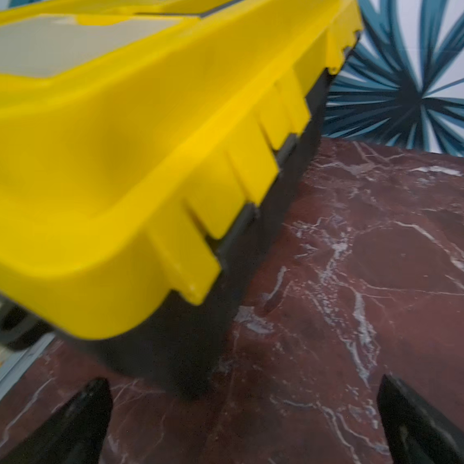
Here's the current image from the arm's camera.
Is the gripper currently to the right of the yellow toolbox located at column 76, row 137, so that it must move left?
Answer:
yes
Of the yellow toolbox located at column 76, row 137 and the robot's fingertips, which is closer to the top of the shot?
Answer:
the yellow toolbox located at column 76, row 137
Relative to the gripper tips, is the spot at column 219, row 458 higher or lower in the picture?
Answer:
lower
